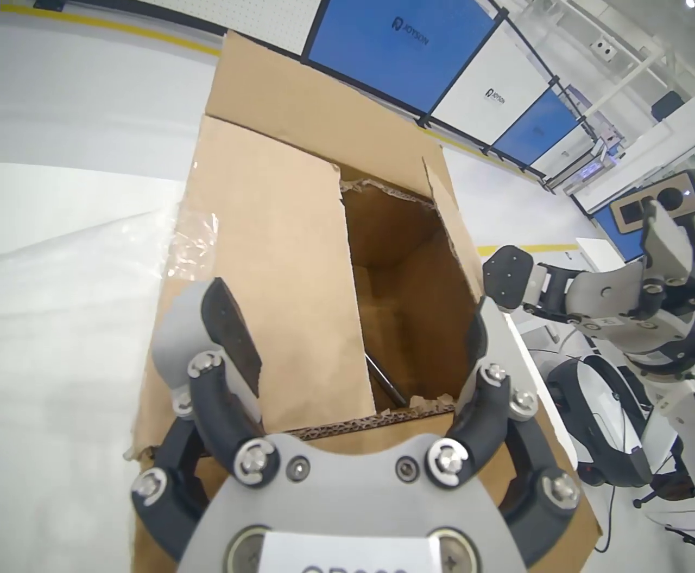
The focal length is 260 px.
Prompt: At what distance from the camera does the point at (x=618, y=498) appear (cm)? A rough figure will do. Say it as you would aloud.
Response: one hundred forty-eight centimetres

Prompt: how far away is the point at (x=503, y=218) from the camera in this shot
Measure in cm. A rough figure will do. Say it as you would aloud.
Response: two hundred eighty-two centimetres

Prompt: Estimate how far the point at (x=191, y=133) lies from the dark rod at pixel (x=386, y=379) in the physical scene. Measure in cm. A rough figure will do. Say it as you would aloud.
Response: one hundred forty-three centimetres

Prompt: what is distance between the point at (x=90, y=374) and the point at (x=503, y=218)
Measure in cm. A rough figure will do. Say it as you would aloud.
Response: three hundred thirty-one centimetres

